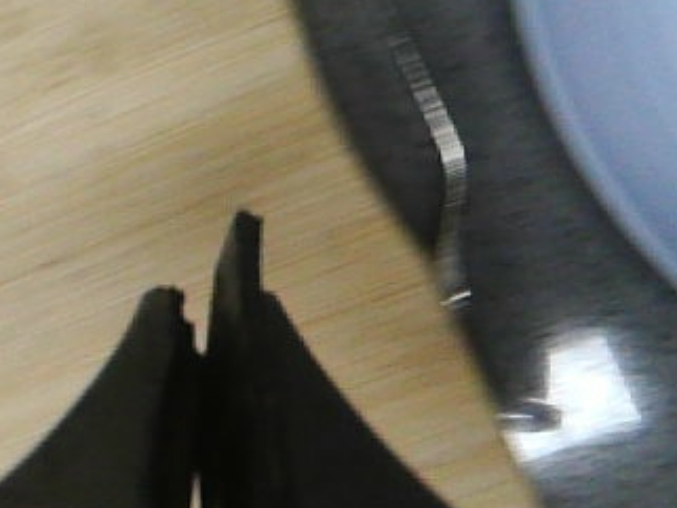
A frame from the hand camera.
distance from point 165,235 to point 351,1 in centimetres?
Approximately 7.5 centimetres.
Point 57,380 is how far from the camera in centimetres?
Close to 25.0 centimetres.
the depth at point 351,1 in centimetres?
25.7 centimetres, roughly.
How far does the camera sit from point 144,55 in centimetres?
Estimated at 24.9 centimetres.
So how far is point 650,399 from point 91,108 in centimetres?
It comes to 15.0 centimetres.
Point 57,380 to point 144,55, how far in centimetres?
I'd say 8.2 centimetres.
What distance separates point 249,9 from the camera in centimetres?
The depth is 24.8 centimetres.
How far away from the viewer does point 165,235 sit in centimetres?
Around 24.9 centimetres.
